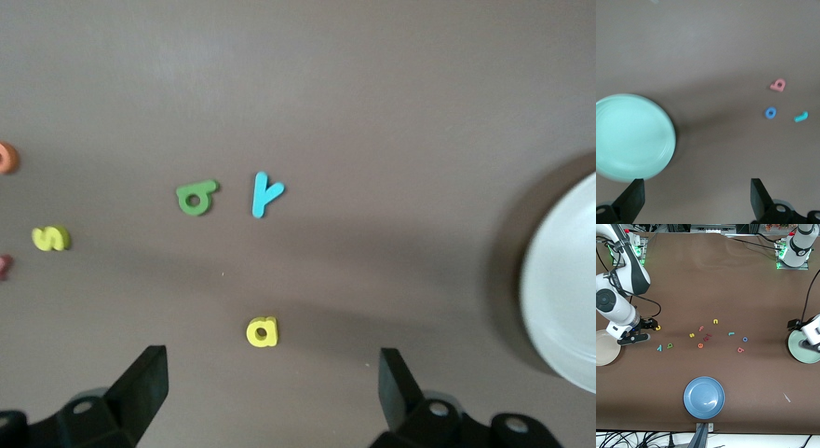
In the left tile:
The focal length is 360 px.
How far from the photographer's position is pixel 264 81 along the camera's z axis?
0.272 m

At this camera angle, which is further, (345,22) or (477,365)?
(477,365)

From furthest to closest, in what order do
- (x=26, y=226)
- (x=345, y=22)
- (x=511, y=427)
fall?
(x=26, y=226) → (x=345, y=22) → (x=511, y=427)

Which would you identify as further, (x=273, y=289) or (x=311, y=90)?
(x=273, y=289)

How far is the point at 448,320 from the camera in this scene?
302mm

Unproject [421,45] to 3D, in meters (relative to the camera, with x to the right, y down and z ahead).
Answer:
(0.088, -0.132, 0.262)

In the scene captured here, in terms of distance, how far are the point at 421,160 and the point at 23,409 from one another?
426 mm

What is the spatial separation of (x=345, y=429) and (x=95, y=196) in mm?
300

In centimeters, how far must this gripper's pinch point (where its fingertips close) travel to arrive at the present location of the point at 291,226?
14.2

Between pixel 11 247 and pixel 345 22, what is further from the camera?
pixel 11 247

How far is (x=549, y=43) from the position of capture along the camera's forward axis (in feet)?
0.845

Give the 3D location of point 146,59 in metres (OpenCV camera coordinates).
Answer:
(-0.117, -0.126, 0.272)

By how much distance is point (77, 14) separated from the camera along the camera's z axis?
26.8 centimetres

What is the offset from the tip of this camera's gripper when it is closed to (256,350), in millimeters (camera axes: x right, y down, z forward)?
(-29, 50, 153)

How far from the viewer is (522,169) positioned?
0.275 meters

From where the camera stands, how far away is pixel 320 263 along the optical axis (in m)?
0.298

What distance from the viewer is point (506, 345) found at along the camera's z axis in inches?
11.94

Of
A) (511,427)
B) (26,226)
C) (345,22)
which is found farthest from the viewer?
(26,226)

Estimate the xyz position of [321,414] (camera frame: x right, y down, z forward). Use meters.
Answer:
(0.019, 0.171, 0.326)

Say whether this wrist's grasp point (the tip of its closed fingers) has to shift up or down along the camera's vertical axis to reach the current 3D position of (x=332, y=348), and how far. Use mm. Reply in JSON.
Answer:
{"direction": "down", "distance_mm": 47}

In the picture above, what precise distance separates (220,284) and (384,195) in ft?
0.505

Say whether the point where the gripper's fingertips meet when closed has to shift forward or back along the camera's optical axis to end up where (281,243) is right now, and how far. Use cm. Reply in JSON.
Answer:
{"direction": "forward", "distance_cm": 13.2}

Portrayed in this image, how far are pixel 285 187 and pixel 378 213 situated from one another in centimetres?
7.7

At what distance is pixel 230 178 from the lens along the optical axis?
287 millimetres

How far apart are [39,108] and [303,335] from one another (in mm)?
282

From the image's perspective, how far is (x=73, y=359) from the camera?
32.7cm

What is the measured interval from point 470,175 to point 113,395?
10.57 inches
